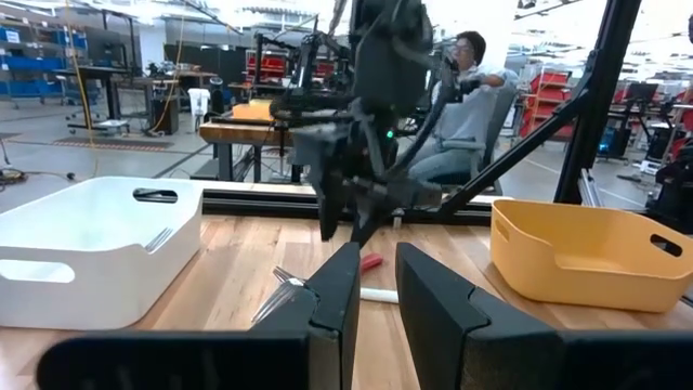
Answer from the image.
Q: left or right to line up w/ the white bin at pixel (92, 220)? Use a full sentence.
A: Relative to the gripper, the white bin at pixel (92, 220) is on the left.
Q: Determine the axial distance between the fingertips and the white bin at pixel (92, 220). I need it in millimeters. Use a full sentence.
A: Projected onto the approach axis, the distance from the fingertips to the white bin at pixel (92, 220) comes to 290 mm.
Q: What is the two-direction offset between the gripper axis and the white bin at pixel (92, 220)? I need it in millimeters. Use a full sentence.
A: To center the white bin at pixel (92, 220) on the tool axis, the gripper moves 323 mm to the left and 115 mm down.
